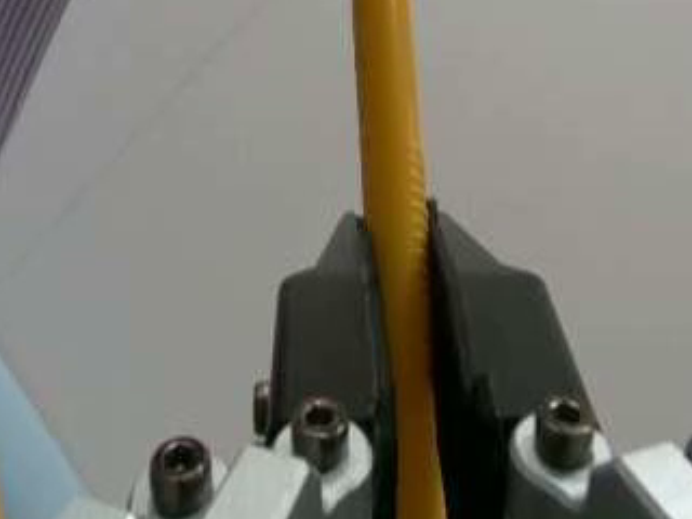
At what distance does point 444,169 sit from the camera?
26.50 inches

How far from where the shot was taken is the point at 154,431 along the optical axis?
634 mm

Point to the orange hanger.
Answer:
(386,72)

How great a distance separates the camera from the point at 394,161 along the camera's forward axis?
125 millimetres

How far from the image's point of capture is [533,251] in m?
0.667

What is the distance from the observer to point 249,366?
0.655m

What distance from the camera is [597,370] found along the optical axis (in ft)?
2.140
